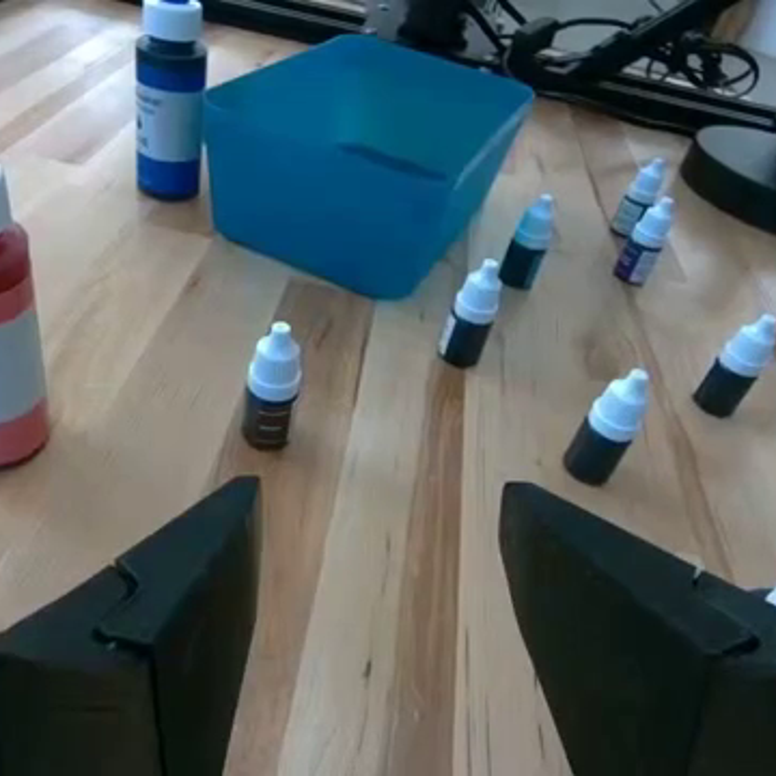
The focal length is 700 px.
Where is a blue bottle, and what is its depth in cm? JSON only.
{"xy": [169, 57], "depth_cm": 32.8}
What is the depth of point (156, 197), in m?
0.374
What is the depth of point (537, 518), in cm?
9.2
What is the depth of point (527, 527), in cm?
9.5
